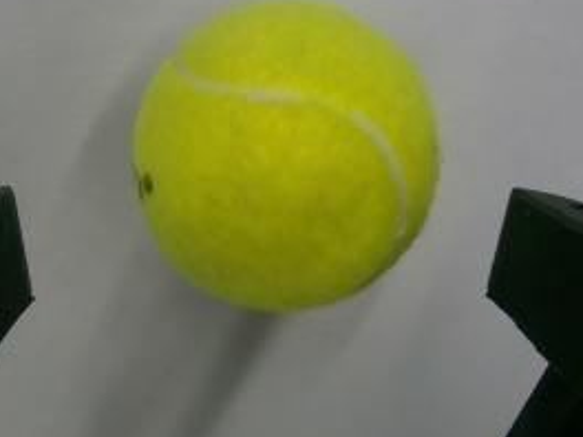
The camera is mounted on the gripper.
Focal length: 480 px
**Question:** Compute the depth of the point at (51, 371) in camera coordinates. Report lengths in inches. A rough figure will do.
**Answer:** Roughly 5in from the viewpoint.

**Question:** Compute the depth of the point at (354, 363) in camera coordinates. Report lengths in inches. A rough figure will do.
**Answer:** Roughly 6in from the viewpoint.

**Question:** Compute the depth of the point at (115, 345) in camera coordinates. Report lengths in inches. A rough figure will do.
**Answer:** Roughly 6in from the viewpoint.

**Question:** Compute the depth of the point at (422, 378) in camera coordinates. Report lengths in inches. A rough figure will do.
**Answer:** Roughly 6in from the viewpoint.

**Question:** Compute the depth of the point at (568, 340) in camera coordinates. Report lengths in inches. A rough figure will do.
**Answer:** Roughly 3in from the viewpoint.

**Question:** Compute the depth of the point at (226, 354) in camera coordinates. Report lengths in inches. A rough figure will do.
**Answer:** Roughly 6in from the viewpoint.

